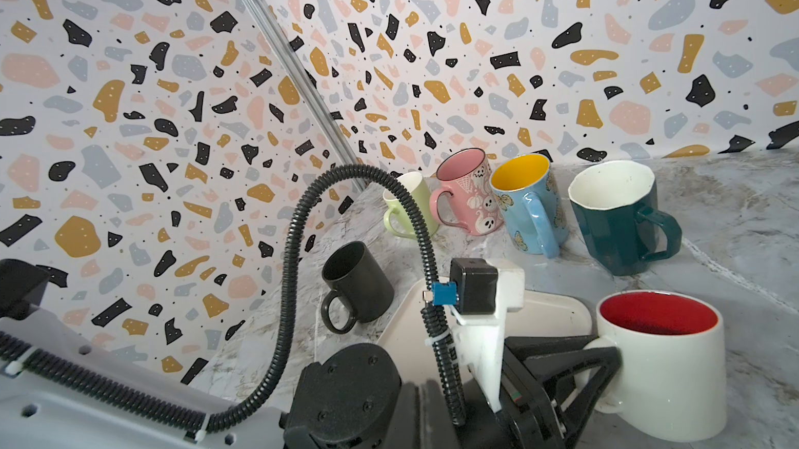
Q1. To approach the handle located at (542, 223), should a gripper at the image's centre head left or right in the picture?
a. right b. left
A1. a

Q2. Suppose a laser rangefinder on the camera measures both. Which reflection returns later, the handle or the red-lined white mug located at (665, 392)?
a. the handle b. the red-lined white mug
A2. a

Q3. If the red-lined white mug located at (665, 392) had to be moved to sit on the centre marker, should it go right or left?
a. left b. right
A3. a

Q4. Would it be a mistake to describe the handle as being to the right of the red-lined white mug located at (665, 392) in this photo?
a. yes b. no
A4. a

